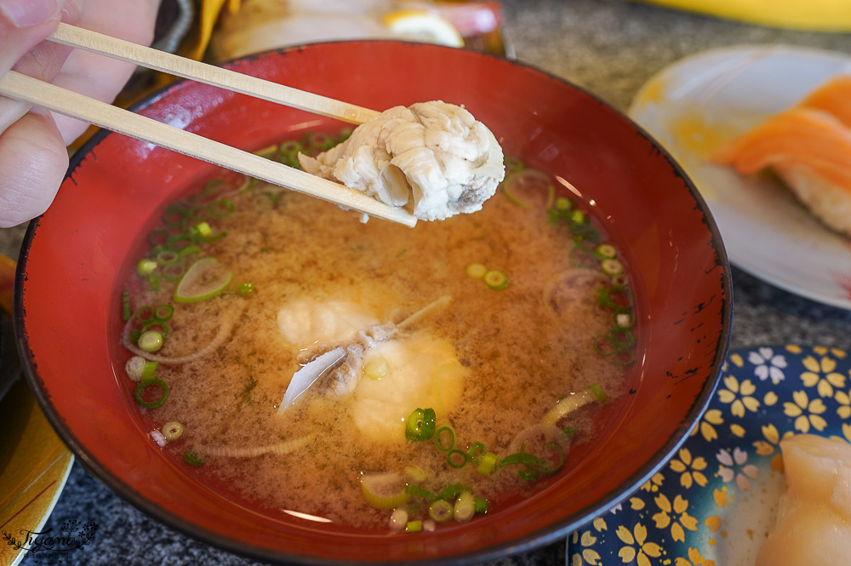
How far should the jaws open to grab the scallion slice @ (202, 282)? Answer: Roughly 0.008 m.
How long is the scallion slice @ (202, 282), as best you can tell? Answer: Roughly 0.013 m.
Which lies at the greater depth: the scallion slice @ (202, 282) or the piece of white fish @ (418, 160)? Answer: The scallion slice.
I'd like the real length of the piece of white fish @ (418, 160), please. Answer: Roughly 0.036 m.
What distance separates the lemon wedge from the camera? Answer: Roughly 0.197 m.
